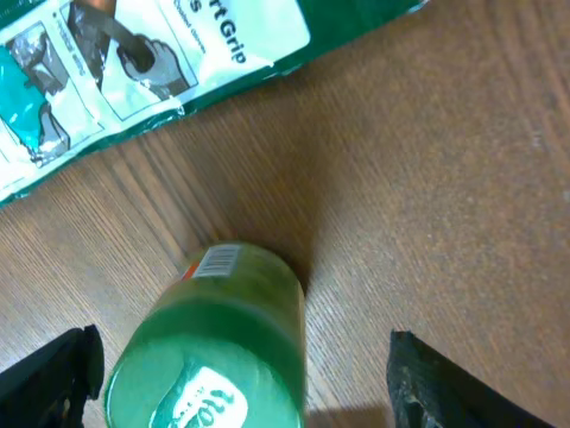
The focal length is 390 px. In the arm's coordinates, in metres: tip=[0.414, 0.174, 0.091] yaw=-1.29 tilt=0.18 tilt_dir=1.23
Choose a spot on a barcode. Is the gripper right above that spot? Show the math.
Barcode: at (217, 263)
Where the gripper would land: (264, 222)
Gap right in the image: about -0.016 m
Gap up in the image: about -0.009 m
Image right, in the arm's axes = (cos(yaw), sin(yaw)) = (cos(-1.29), sin(-1.29)) = (0.277, -0.961)
Image up, in the arm's axes = (-sin(yaw), cos(yaw)) = (0.961, 0.277)
Move = gap right * image right + gap up * image up = -0.016 * (0.277, -0.961) + (-0.009) * (0.961, 0.277) = (-0.013, 0.013) m
Goal = tip + move = (0.414, 0.174) + (-0.013, 0.013) = (0.401, 0.187) m
Distance to move = sqrt((-0.013)^2 + 0.013^2) = 0.018 m
Lined up (within 0.02 m)? 0.018 < 0.02, so yes
